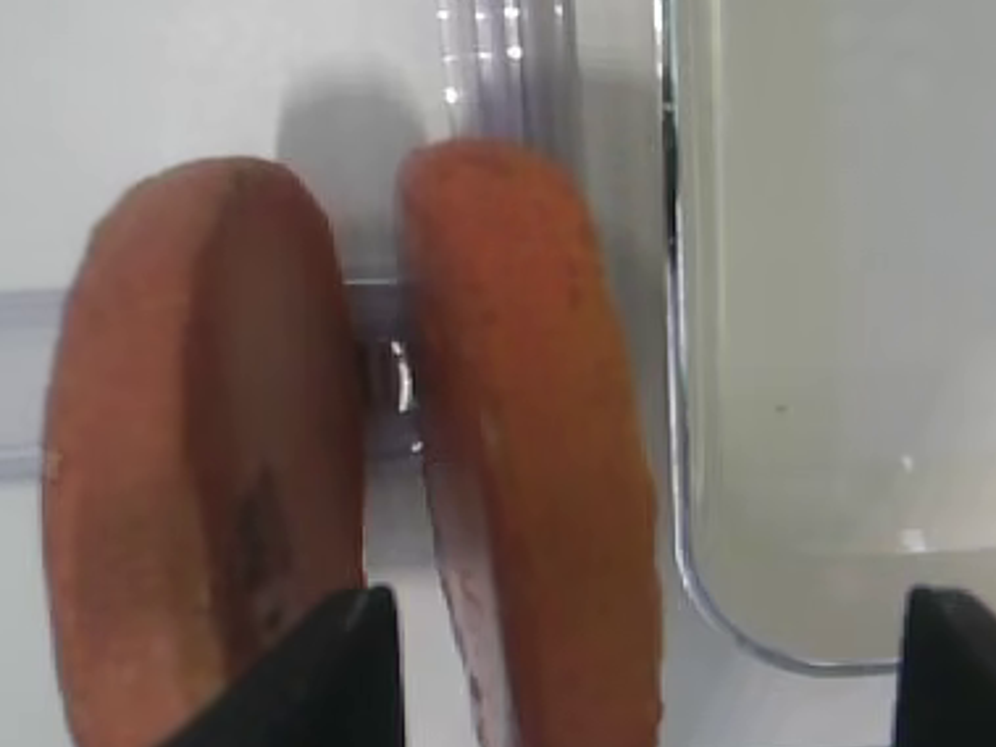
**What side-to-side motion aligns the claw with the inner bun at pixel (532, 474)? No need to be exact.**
Left 13 mm

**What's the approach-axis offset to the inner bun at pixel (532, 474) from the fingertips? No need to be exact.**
18 mm

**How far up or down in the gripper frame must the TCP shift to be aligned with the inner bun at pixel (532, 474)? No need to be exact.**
Up 8 mm

